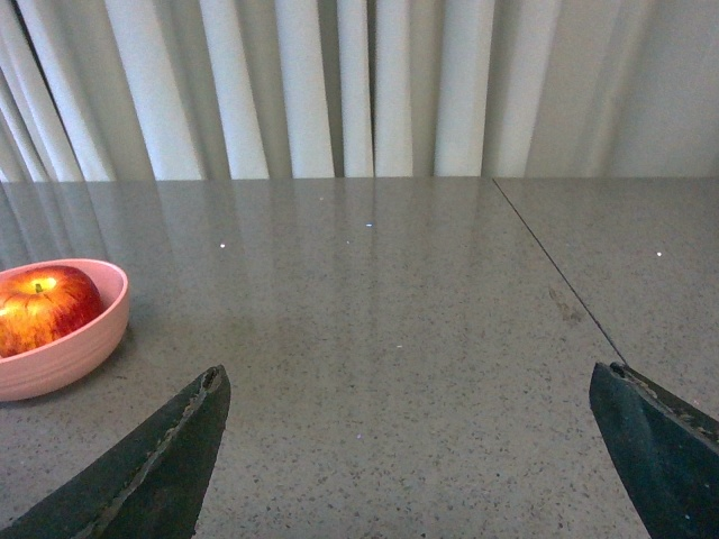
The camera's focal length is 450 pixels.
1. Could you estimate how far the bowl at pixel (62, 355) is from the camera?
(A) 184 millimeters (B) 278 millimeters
(B) 278 millimeters
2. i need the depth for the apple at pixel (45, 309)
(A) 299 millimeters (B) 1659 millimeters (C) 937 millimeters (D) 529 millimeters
(A) 299 millimeters
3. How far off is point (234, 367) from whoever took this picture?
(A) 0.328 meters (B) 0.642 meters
(A) 0.328 meters
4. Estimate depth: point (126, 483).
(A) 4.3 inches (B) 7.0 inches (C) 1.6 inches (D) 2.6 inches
(D) 2.6 inches
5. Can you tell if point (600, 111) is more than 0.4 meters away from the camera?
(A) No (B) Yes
(B) Yes
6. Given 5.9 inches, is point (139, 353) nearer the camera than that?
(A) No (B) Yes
(A) No
